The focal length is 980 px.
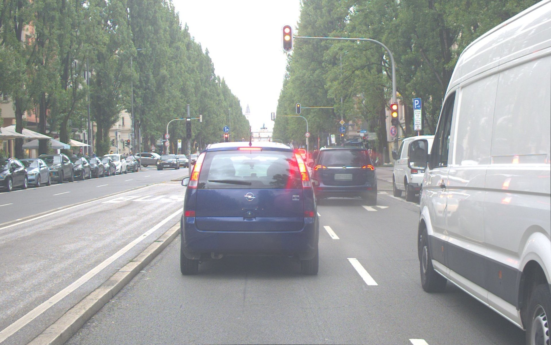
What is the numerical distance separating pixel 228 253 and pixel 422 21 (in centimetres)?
4141

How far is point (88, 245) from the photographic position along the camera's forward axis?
14466mm

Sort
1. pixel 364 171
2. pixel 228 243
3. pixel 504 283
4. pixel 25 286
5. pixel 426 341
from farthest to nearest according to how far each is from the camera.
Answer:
pixel 364 171
pixel 228 243
pixel 25 286
pixel 426 341
pixel 504 283

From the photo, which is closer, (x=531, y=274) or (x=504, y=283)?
(x=531, y=274)

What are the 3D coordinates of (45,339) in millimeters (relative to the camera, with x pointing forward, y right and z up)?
(7339, -1705, -1263)

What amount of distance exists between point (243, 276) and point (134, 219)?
8.21 m

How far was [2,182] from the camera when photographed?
4239 centimetres

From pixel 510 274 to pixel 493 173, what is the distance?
2.83 feet

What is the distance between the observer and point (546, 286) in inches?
252

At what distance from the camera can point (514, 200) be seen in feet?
22.4

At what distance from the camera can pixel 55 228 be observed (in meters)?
17.6

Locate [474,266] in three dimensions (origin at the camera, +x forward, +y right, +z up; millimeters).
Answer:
(8081, 1653, -790)

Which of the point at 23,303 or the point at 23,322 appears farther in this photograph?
the point at 23,303

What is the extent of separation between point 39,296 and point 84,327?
1.47 m

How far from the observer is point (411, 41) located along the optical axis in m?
56.1

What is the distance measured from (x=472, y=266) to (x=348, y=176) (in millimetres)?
18529

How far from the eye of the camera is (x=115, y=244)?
14.5m

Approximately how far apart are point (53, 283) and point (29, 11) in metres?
55.5

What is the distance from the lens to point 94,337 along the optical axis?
25.7 feet

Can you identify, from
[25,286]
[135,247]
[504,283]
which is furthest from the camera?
[135,247]

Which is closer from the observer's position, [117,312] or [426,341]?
[426,341]

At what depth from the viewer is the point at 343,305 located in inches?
382

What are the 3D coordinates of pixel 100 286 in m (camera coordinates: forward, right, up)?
(10.09, -1.78, -1.19)
